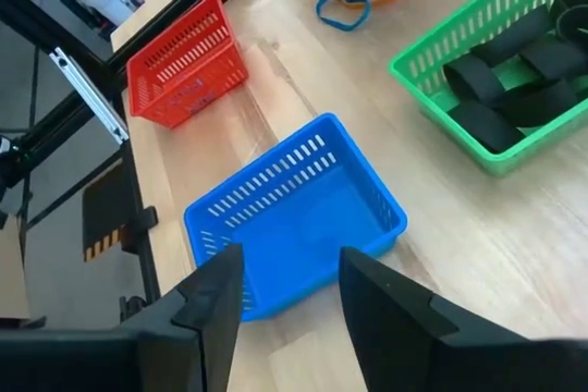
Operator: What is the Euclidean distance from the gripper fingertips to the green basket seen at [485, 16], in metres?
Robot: Approximately 0.264 m.
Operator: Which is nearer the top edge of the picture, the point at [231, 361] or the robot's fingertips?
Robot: The robot's fingertips are nearer the top of the picture than the point at [231, 361].
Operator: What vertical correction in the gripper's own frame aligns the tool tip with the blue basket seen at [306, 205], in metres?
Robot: For the arm to point straight at the blue basket seen at [306, 205], its up/down shift in the end effector's frame is 0.060 m down.
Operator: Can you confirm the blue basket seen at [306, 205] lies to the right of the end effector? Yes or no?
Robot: Yes.
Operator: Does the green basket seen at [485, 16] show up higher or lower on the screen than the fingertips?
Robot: In the picture, the green basket seen at [485, 16] appears higher than the fingertips.
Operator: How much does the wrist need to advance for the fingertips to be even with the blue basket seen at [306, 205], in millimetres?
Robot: About 196 mm, forward only.
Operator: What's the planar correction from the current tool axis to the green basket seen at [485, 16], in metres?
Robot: Move the gripper 0.156 m right and 0.091 m up.
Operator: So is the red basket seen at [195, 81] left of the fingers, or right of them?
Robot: My answer: left.
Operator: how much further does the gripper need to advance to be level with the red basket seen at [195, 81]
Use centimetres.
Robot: Around 32.7 cm forward.
